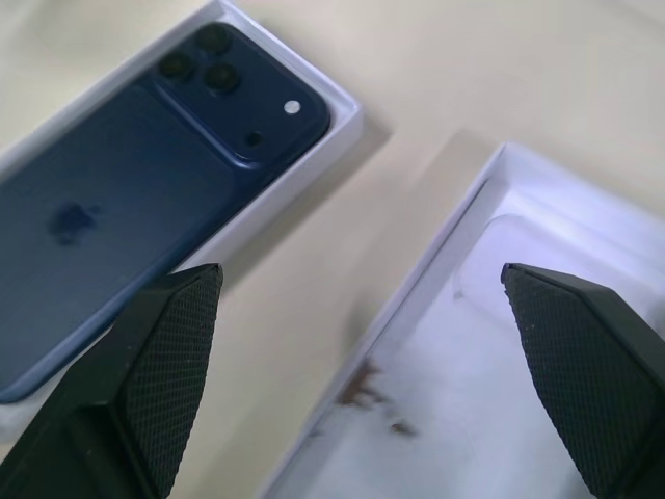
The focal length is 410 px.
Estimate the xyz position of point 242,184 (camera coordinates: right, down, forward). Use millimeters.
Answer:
(-33, -25, 158)

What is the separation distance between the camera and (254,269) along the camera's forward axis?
0.168m

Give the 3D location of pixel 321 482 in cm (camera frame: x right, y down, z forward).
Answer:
(-0.2, 8.1, 14.1)

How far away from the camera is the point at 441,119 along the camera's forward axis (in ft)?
0.594

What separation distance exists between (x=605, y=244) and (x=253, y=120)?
14.6 cm

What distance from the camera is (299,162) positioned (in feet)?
0.537

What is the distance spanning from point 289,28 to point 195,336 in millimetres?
177

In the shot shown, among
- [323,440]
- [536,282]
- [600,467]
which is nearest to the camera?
[600,467]

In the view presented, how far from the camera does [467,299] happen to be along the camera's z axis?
0.514ft

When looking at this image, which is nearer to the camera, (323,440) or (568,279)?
(568,279)

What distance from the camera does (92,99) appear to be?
0.185 meters

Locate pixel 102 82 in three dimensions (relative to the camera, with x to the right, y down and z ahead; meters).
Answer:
(-0.106, -0.078, 0.191)

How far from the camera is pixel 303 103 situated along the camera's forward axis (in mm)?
167

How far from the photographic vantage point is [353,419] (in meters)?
0.147

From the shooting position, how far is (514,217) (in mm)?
164

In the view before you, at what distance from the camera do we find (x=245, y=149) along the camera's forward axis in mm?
163

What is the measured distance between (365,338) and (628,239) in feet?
0.348

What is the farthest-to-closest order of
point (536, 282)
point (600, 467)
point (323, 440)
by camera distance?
point (323, 440), point (536, 282), point (600, 467)

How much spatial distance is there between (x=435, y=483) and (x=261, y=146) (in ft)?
0.450

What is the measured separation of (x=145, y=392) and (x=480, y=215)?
142 millimetres

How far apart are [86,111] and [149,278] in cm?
8.7

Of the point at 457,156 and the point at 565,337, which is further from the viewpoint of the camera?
the point at 457,156

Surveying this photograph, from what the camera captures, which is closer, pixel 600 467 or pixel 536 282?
pixel 600 467
